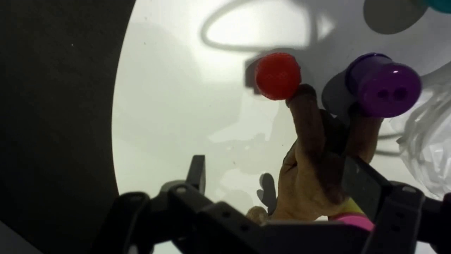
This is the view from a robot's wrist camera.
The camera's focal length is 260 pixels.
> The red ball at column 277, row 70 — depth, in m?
0.228
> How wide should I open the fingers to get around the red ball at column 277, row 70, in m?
0.041
